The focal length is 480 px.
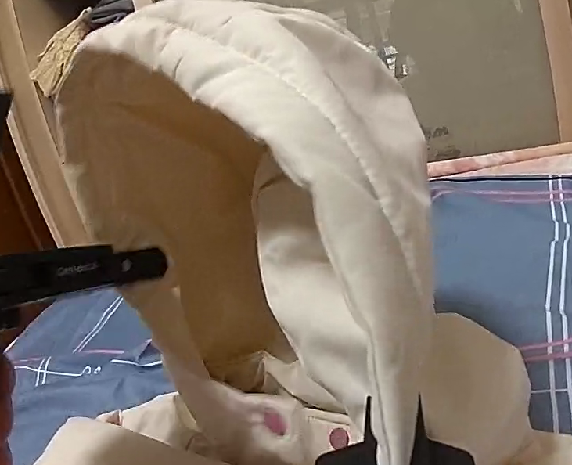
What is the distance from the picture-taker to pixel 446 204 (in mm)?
617

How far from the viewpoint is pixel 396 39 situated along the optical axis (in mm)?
806

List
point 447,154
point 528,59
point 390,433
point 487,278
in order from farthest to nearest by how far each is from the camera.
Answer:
point 447,154 > point 528,59 > point 487,278 > point 390,433

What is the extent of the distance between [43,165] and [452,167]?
1159mm

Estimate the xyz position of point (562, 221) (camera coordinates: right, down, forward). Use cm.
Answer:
(32.0, -1.9, 49.8)

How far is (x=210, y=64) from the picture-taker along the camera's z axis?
0.365ft

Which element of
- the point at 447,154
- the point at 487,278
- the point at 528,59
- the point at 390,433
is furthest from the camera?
the point at 447,154

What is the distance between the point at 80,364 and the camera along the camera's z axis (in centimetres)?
52.1

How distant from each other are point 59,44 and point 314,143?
1.318 m

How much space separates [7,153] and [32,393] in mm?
1962

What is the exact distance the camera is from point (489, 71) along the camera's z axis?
762 millimetres

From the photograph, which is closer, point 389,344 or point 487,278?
point 389,344

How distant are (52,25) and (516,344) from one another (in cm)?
154.5

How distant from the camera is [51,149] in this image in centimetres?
133.8

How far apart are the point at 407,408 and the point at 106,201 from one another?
0.164 meters

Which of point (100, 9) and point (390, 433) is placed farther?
point (100, 9)

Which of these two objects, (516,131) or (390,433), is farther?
(516,131)

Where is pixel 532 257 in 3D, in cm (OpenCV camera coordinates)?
(25.4, 2.3, 45.3)

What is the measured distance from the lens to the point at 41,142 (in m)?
1.310

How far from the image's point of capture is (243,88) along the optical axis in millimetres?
105

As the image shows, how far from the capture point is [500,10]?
2.315ft

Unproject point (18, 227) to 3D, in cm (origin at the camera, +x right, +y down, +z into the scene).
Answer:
(-130.4, -6.1, 207.2)

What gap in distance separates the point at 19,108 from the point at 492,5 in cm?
125.2
